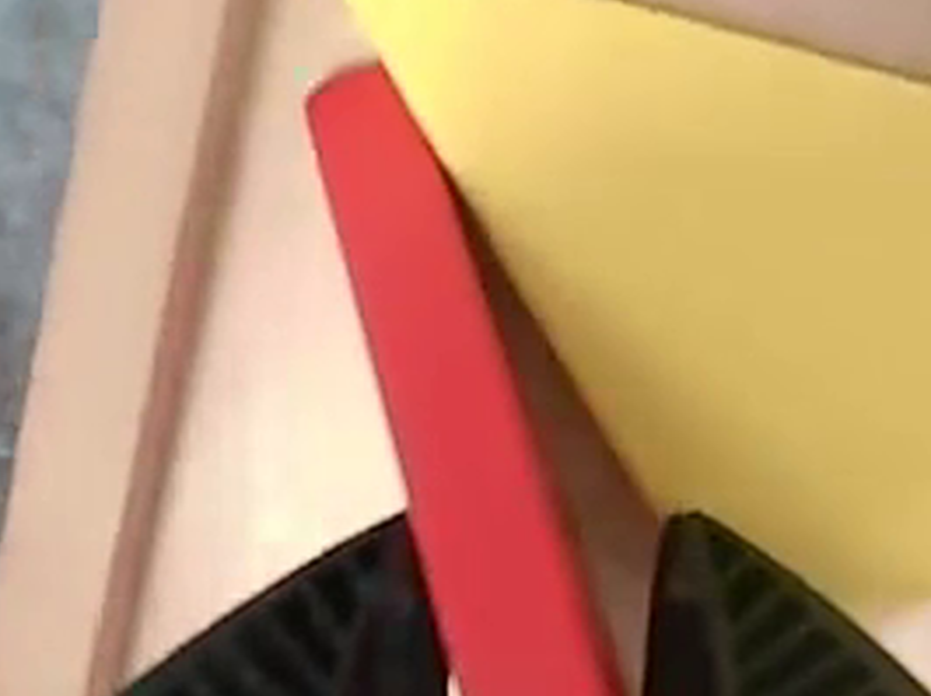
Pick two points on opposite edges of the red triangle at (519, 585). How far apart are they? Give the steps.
Actual size ≈ 1.1 cm
Edges: (435, 609), (583, 567)
Size in the image = √((583 - 435)² + (609 - 567)²) = 154 px
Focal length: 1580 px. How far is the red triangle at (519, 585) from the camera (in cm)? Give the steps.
Depth = focal length · actual size / size in the image = 1580 · 1.1 / 154 = 11.3 cm
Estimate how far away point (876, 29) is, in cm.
12.2
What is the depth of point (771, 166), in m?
0.123
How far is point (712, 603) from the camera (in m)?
0.111
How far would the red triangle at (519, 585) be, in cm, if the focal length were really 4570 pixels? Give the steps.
Depth = focal length · actual size / size in the image = 4570 · 1.1 / 154 = 32.6 cm
